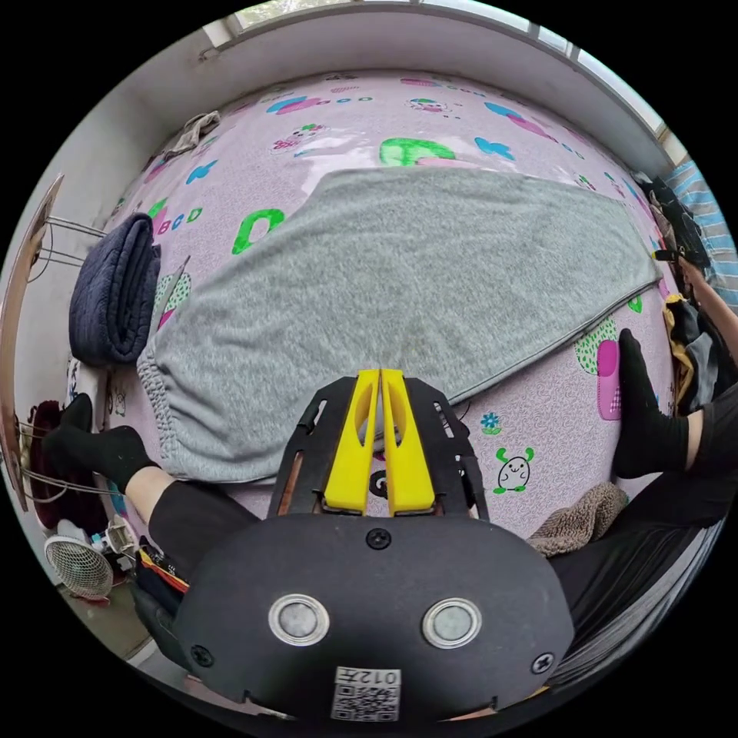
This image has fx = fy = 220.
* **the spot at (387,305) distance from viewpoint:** 19.7cm
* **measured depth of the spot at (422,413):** 9.2cm
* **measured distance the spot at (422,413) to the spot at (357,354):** 11.3cm
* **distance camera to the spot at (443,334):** 19.4cm
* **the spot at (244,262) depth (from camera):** 19.8cm
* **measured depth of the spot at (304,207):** 21.4cm
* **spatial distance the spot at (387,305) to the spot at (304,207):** 17.5cm
